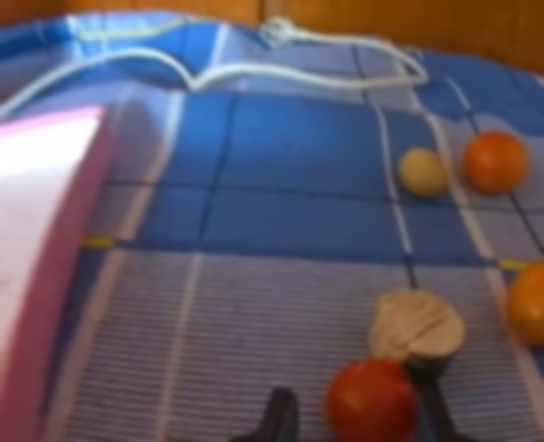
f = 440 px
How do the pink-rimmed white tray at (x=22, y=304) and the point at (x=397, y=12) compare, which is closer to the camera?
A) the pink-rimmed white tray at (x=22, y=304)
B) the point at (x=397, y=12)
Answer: A
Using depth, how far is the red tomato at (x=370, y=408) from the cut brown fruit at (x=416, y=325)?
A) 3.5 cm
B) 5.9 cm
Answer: A
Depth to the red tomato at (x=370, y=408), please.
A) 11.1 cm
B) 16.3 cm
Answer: A
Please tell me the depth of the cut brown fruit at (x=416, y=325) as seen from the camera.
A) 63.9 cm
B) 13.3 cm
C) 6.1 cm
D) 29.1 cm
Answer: B
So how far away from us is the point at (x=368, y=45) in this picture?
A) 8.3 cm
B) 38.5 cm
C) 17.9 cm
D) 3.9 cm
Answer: B
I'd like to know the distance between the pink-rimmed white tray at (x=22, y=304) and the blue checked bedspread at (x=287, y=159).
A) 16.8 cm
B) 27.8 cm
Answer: A
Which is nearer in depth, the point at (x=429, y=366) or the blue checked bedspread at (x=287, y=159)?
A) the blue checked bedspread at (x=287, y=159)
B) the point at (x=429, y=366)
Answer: B
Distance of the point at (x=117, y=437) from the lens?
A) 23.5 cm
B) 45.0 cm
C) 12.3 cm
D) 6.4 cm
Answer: C
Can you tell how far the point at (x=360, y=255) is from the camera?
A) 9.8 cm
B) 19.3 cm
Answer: B
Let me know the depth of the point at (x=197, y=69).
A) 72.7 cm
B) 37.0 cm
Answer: B
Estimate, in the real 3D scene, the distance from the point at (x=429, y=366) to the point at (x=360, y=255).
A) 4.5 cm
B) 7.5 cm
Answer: B
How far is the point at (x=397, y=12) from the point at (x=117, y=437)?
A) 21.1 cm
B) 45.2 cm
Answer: B
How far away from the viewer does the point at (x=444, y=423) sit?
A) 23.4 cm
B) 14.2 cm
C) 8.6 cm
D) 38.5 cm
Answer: C
